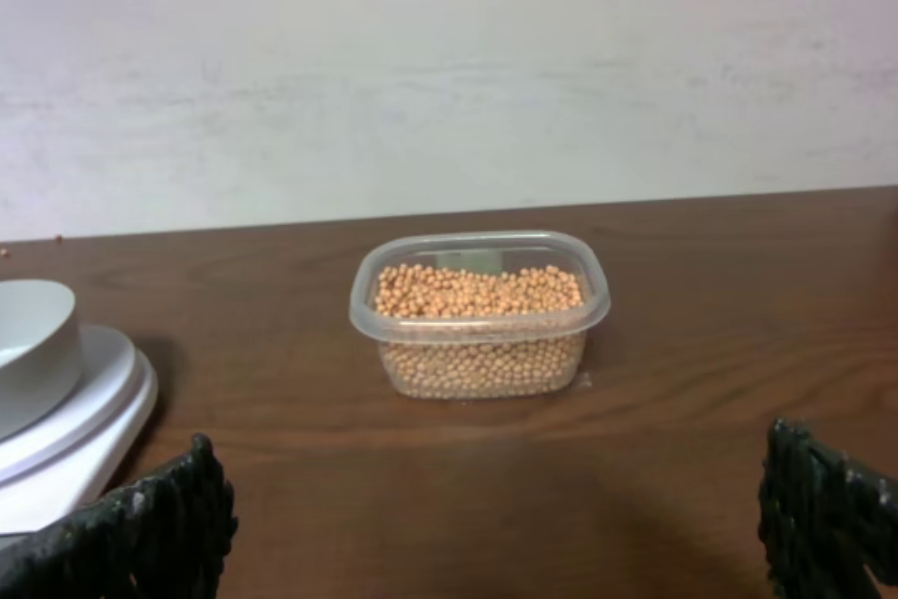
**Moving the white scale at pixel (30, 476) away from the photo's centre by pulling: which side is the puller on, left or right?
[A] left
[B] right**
A

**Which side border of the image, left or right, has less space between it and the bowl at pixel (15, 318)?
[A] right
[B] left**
B

